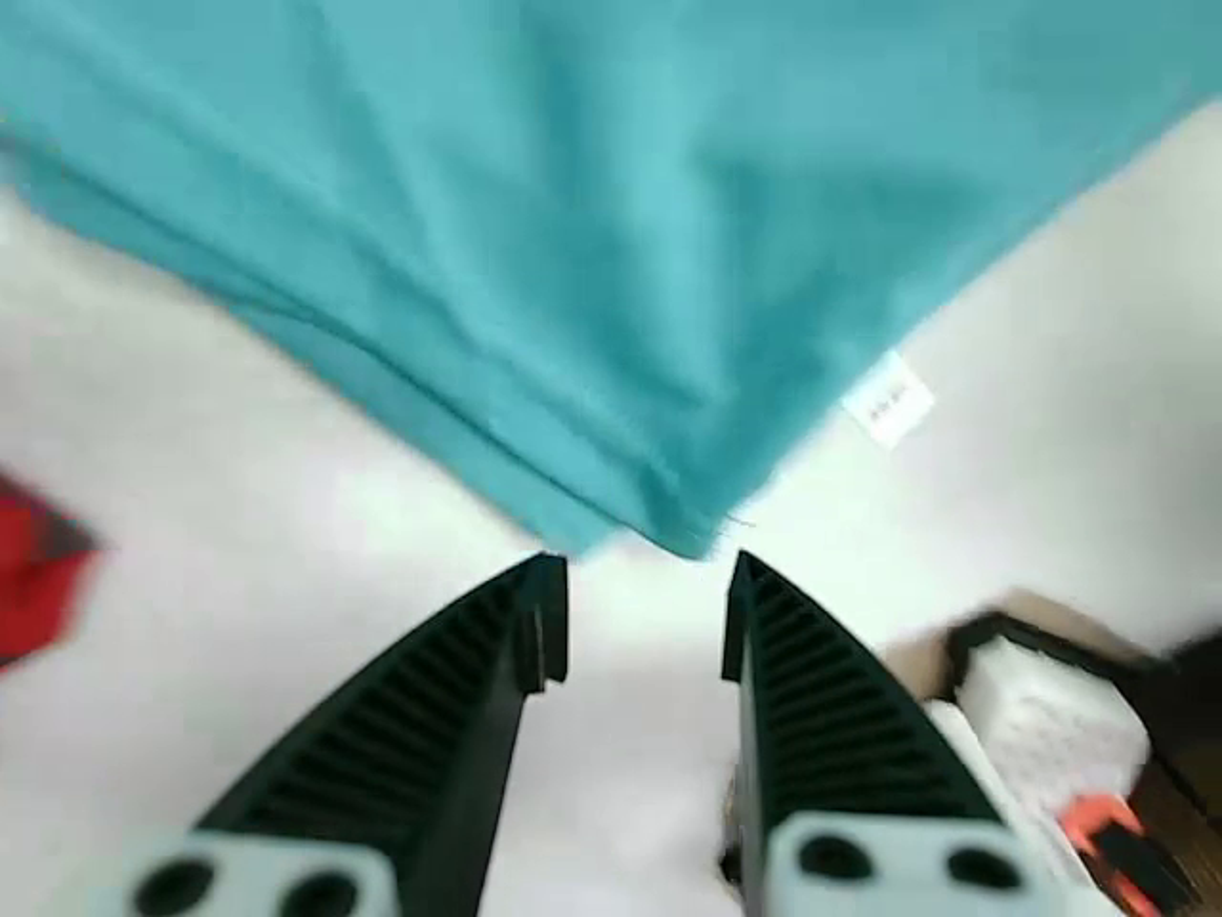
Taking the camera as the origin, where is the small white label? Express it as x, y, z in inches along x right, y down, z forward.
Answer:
(2.6, -0.4, 7.5)
